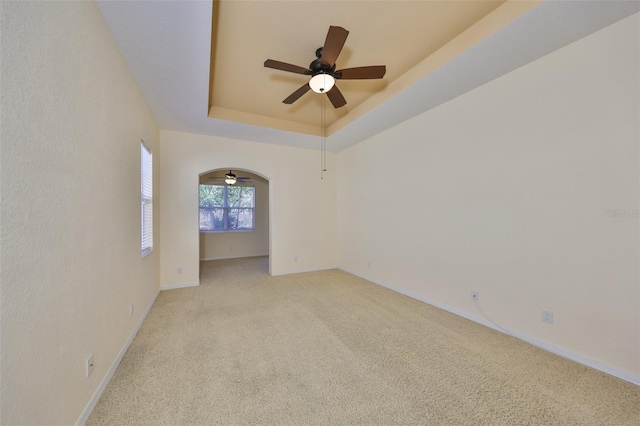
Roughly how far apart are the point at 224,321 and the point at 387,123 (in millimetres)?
3684

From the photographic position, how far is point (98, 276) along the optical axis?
1.70 metres

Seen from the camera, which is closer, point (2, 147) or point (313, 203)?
point (2, 147)

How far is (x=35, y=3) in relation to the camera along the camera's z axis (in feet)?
3.65

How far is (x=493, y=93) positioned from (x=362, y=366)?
3138 millimetres

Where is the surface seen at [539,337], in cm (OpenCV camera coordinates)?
(214, 122, 233)

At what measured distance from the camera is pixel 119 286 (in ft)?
6.92

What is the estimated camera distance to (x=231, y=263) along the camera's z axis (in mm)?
6441

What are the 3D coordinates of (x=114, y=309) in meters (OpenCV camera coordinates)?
(-1.71, 0.80, 1.99)

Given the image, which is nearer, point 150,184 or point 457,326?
point 457,326

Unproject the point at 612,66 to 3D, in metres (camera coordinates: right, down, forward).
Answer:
(2.36, -1.18, 1.93)

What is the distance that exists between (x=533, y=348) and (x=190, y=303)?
13.4ft

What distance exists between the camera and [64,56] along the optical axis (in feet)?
4.38

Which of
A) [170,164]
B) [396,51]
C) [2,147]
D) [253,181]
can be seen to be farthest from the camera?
[253,181]

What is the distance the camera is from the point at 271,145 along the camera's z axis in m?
4.98

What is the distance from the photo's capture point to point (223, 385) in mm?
1806

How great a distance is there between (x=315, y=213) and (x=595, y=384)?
4.45 metres

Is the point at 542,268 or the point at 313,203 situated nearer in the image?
the point at 542,268

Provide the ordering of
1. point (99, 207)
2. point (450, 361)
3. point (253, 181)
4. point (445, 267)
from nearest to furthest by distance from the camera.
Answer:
point (99, 207)
point (450, 361)
point (445, 267)
point (253, 181)

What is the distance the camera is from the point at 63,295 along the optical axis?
1.29 m

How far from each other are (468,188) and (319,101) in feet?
7.79

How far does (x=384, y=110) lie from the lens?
339 centimetres

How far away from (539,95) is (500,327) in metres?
2.42
